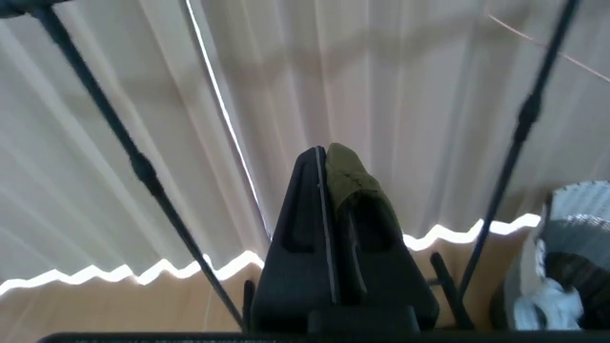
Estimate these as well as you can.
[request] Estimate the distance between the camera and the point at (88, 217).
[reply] 106.1 cm
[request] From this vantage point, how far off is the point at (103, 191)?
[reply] 102.0 cm
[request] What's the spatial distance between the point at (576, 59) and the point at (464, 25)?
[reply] 33.1 cm
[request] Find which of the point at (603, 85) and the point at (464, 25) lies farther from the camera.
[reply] the point at (603, 85)
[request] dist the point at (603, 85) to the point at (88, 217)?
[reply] 160.3 cm
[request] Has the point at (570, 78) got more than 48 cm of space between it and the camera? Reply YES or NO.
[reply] YES
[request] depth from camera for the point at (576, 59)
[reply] 76.1 cm
